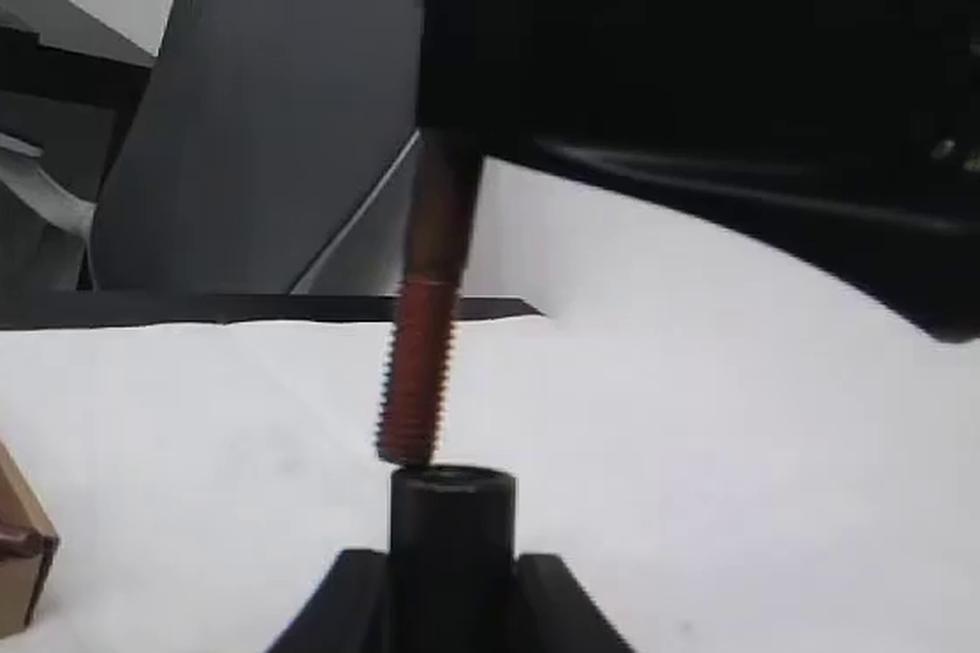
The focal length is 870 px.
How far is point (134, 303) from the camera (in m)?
0.57
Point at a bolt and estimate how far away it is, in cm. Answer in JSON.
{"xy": [421, 352], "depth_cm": 11.6}
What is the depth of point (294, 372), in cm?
55.7
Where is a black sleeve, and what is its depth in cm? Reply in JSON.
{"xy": [453, 530], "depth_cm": 10.7}
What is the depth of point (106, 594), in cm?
33.4
